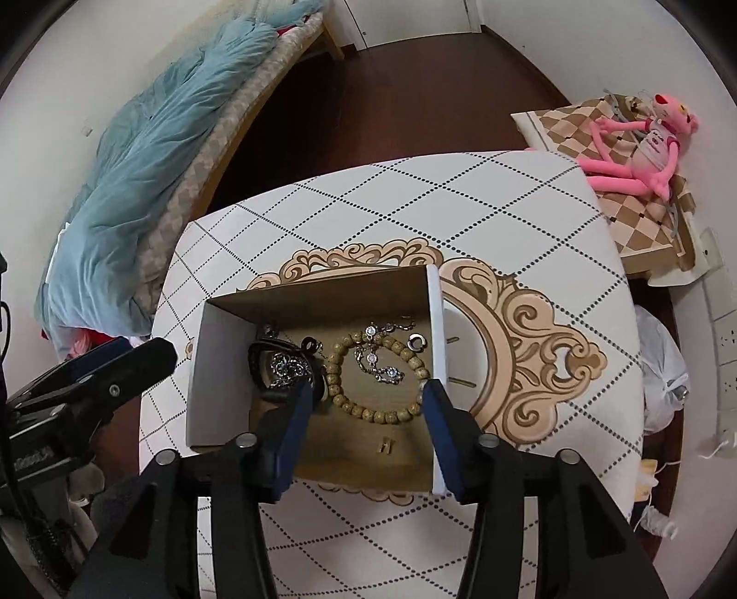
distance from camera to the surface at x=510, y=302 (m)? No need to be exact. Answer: 0.20m.
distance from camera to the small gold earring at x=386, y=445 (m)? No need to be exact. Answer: 0.19m.
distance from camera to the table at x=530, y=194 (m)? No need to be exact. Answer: 0.22m.
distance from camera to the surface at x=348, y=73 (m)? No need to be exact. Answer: 1.31m.
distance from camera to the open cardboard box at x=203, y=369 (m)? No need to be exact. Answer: 0.19m.
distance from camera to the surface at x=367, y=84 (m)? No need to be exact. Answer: 1.17m.
